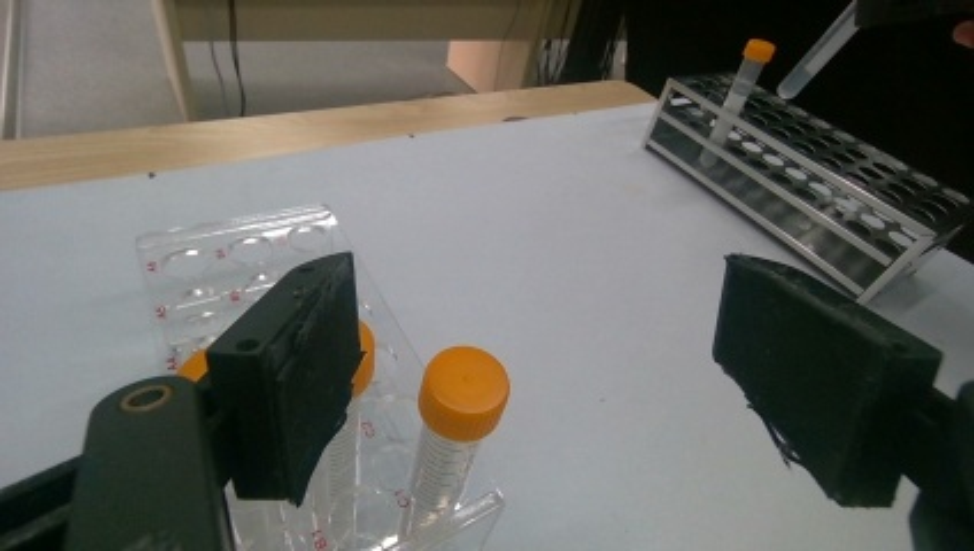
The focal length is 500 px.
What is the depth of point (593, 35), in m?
1.444
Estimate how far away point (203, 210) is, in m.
0.321
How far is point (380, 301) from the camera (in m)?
0.200
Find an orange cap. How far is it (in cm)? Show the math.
Pixel: (465, 389)
Endpoints: (449, 436), (478, 349)
Size in the image = √((478 - 449)² + (436 - 349)²) = 92 px
Actual size ≈ 2.2 cm
Distance = focal length · actual size / size in the image = 500 · 2.2 / 92 = 12.0 cm
